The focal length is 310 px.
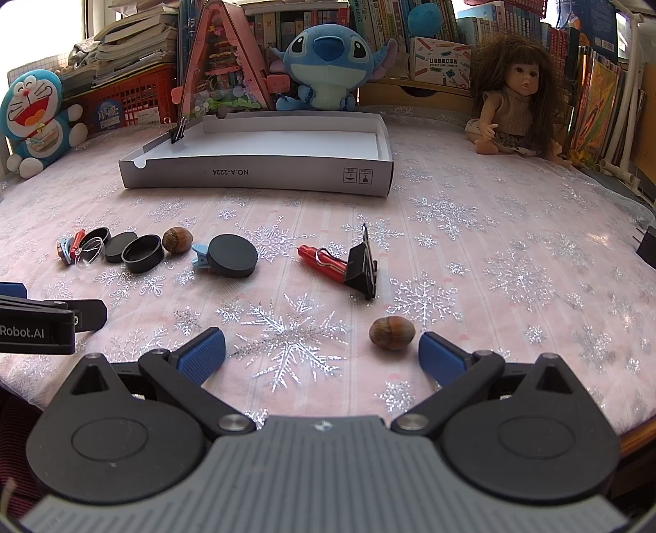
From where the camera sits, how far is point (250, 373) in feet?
0.452

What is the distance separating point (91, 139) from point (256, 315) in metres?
0.700

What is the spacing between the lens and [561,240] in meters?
0.234

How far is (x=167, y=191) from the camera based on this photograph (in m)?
0.288

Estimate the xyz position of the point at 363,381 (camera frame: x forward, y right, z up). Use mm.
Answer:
(136, 19, -57)

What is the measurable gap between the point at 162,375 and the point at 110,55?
72.8 cm

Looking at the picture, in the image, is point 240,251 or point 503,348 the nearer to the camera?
point 503,348

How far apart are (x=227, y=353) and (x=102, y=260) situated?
6.00 inches

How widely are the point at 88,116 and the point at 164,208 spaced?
57.4cm

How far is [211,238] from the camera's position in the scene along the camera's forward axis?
22.3 cm

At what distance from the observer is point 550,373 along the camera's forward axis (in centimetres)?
6.7

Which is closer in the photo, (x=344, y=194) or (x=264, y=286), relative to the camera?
(x=264, y=286)

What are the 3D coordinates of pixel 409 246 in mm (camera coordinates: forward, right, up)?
(222, 63, 11)

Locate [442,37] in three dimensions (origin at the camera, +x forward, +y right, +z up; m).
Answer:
(0.471, 0.243, 0.463)

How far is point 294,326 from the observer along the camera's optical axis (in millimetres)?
162

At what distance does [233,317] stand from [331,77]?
0.416 meters

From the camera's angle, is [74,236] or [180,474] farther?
[74,236]

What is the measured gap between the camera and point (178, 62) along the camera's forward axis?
486 mm

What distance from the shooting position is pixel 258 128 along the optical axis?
0.456 m

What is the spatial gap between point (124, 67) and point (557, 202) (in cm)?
81.0

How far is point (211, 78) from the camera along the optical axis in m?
0.437

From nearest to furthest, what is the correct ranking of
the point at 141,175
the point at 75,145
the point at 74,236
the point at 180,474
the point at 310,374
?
the point at 180,474
the point at 310,374
the point at 74,236
the point at 141,175
the point at 75,145

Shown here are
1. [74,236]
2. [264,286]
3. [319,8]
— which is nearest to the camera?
[264,286]
